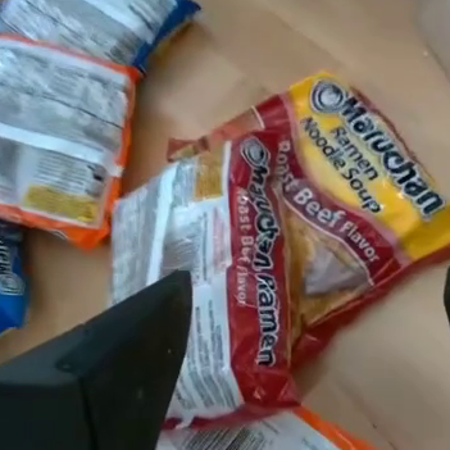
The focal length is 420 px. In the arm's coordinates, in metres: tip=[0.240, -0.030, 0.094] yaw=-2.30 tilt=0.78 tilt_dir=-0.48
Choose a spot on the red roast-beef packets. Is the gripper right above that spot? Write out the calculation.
Red roast-beef packets: at (346, 232)
Going straight down, the gripper lands at: (350, 338)
Gap right in the picture ≈ 0.003 m
Gap up in the picture ≈ 0.042 m
Picture right, in the arm's axes = (cos(yaw), sin(yaw)) = (cos(-2.30), sin(-2.30)) = (-0.666, -0.746)
Picture up, in the arm's axes = (-sin(yaw), cos(yaw)) = (0.746, -0.666)
Move = gap right · picture right + gap up · picture up = 0.003 · (-0.666, -0.746) + 0.042 · (0.746, -0.666) = (0.029, -0.030) m
New position = tip + move = (0.240, -0.030) + (0.029, -0.030) = (0.269, -0.060) m
Length of the move = √(0.029² + (-0.030)²) = 0.042 m
Lined up (within 0.02 m)? 0.042 ≥ 0.02, so no
